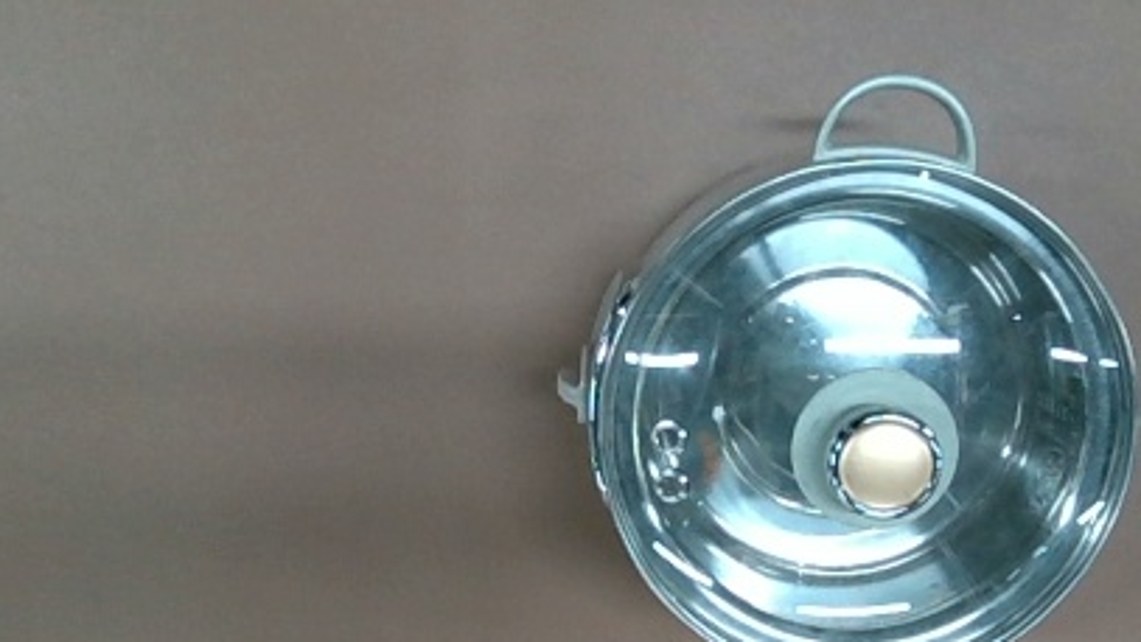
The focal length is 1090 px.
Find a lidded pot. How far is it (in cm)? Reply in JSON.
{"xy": [864, 444], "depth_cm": 43.3}
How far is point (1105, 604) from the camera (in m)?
0.637
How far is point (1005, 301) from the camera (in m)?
0.521
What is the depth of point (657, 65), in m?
0.575
